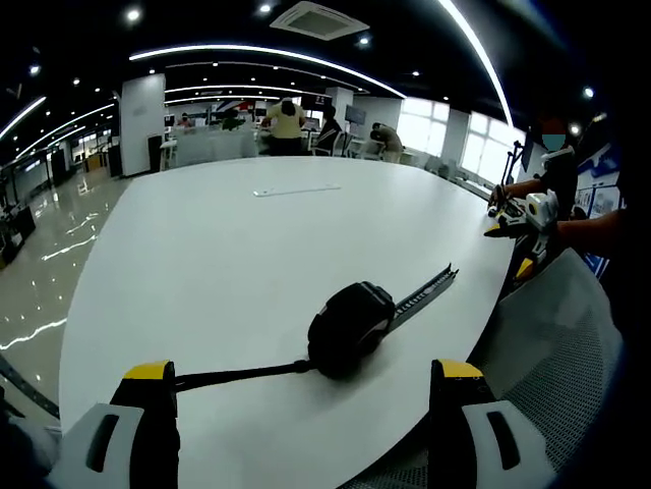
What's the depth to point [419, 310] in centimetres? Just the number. 26.9
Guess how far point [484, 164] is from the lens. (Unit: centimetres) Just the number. 370.9
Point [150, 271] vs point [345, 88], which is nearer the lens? point [150, 271]
